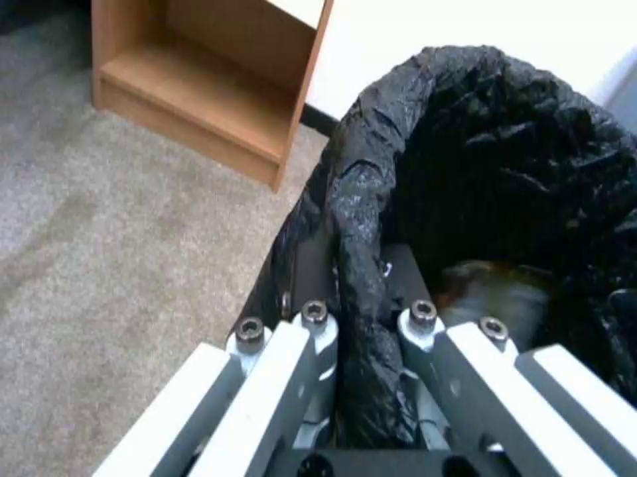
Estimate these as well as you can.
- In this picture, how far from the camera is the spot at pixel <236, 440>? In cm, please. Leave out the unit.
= 6.0
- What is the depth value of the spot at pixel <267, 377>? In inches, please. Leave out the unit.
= 2.8
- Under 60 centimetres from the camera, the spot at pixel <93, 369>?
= yes
